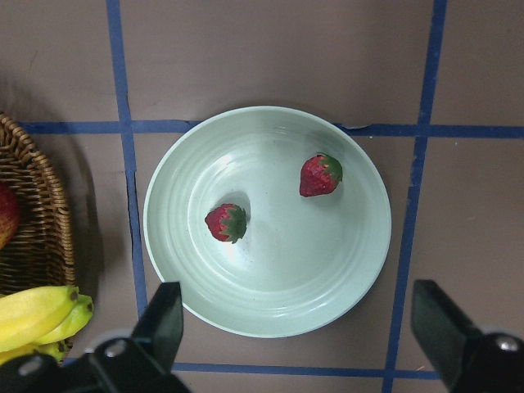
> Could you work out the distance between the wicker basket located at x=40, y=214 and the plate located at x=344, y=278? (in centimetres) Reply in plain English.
Around 26.5 centimetres, point to point.
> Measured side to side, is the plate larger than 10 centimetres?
Yes
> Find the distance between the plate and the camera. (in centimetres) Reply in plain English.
I'd say 32.9 centimetres.
